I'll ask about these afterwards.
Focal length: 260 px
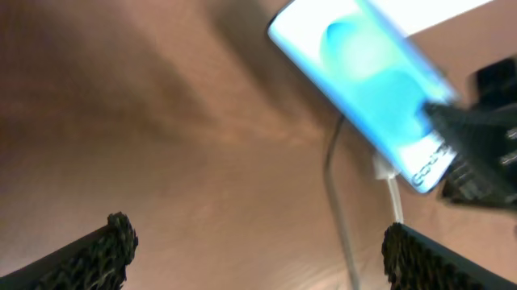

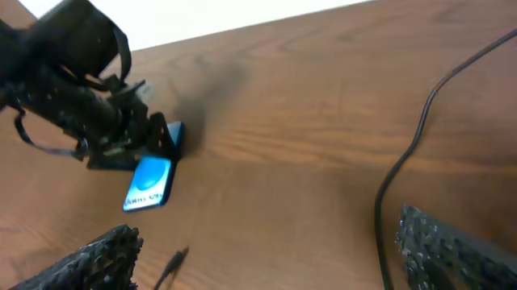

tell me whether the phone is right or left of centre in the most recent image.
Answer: left
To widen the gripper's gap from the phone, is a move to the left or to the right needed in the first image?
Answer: left
